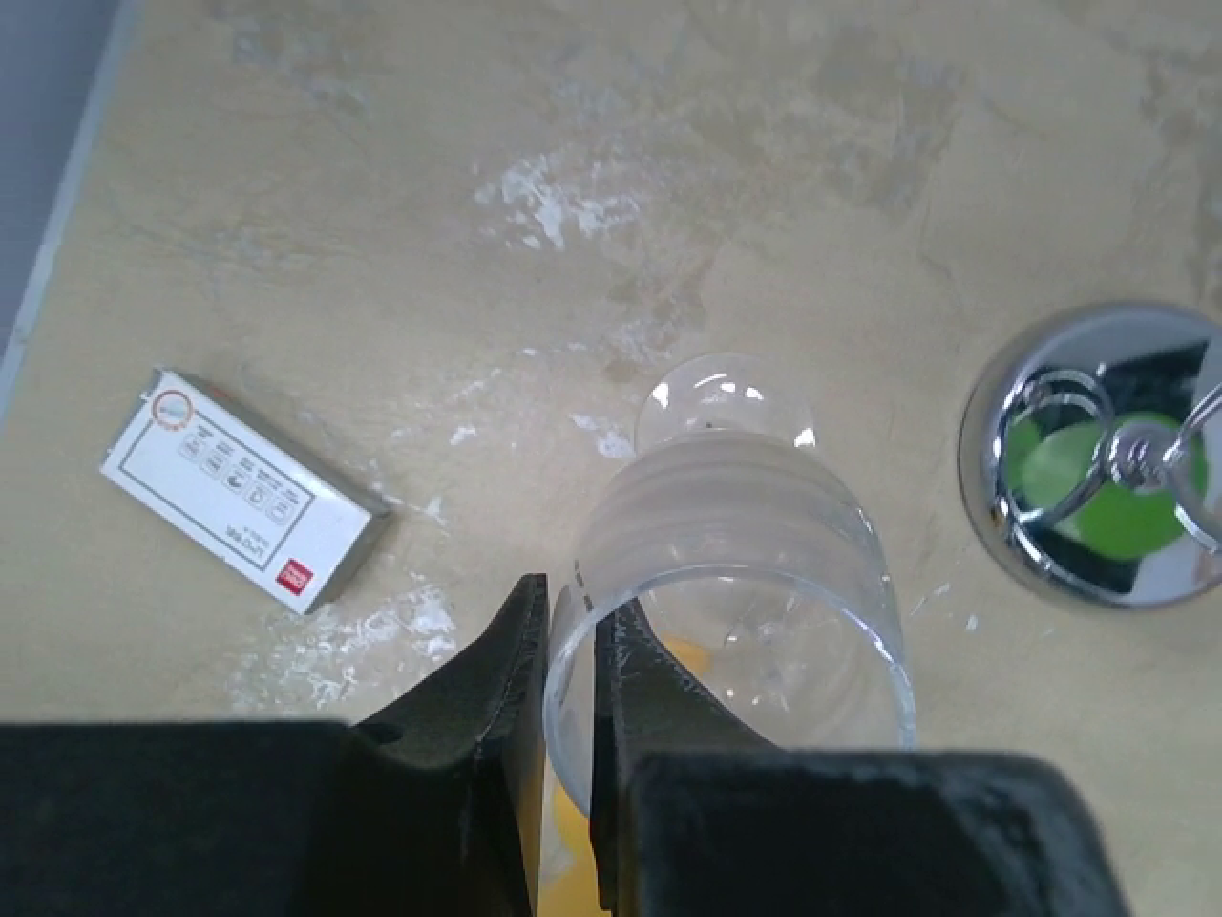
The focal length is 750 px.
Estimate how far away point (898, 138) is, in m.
0.356
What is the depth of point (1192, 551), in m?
0.338
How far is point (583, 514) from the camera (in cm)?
36.0
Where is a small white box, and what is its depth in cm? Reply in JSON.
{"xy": [201, 459], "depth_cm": 32.5}
